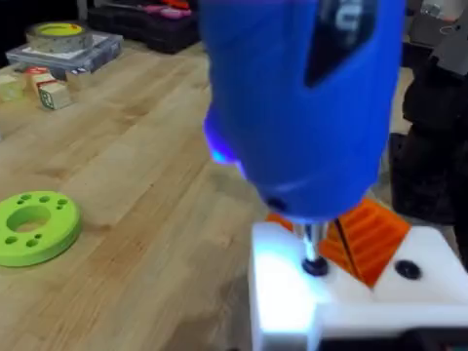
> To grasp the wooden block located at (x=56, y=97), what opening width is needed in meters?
0.044 m
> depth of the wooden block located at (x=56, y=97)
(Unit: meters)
0.540 m
